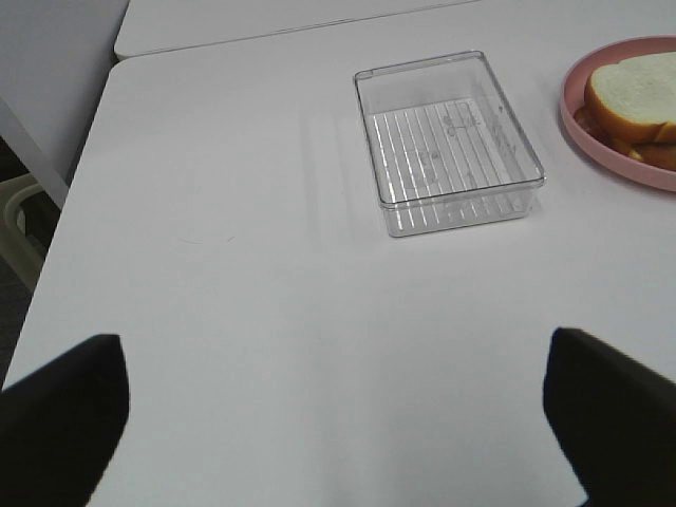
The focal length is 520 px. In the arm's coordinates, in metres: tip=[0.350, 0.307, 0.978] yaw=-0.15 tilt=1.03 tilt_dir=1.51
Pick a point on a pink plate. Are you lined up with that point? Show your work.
Pink plate: pixel (653, 176)
Where the gripper would land if lowered vertically: below the image
Gap right in the image ≈ 0.237 m
Gap up in the image ≈ 0.251 m
Image right, in the arm's axes = (cos(yaw), sin(yaw)) = (cos(-0.15), sin(-0.15)) = (0.989, -0.149)
Image up, in the arm's axes = (-sin(yaw), cos(yaw)) = (0.149, 0.989)
Move = gap right · image right + gap up · image up = 0.237 · (0.989, -0.149) + 0.251 · (0.149, 0.989) = (0.272, 0.213) m
New position = tip + move = (0.350, 0.307) + (0.272, 0.213) = (0.622, 0.520) m
Length of the move = √(0.272² + 0.213²) = 0.345 m
Lined up (within 0.02 m)? 0.345 ≥ 0.02, so no
